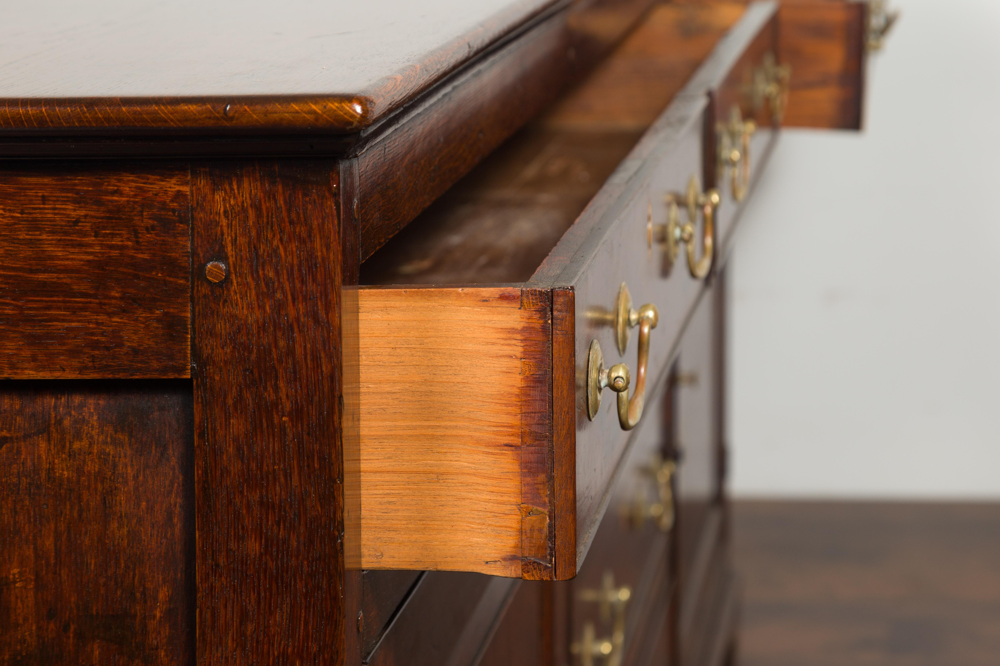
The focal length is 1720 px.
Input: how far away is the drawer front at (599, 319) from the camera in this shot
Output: 39.1 in.
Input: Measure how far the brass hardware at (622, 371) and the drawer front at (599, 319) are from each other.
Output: 1.5 in.
